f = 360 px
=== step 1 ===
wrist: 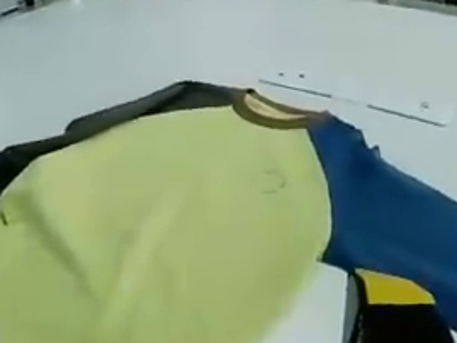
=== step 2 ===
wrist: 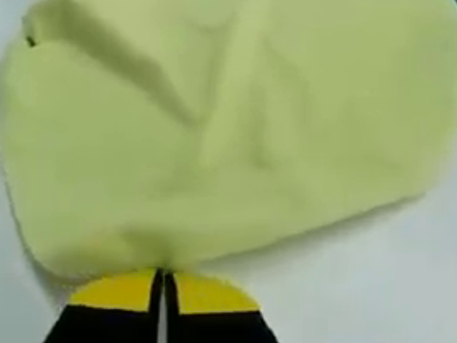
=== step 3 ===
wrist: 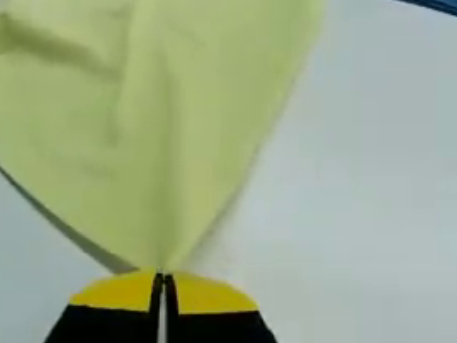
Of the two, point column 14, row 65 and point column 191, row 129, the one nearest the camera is point column 191, row 129.
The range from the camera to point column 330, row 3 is 0.224 metres.
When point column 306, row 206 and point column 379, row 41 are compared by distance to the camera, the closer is point column 306, row 206.
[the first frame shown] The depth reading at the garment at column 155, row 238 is 0.302 metres.
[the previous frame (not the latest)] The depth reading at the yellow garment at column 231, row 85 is 0.177 metres.
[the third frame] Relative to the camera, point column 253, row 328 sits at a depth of 0.083 metres.
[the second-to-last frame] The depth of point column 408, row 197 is 0.135 metres.
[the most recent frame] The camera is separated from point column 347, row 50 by 0.197 metres.
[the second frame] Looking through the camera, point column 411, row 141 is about 0.147 metres away.
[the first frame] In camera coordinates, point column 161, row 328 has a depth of 0.234 metres.
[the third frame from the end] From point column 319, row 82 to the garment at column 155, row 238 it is 0.351 metres.
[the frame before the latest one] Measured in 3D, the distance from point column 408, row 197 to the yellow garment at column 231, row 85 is 0.101 metres.
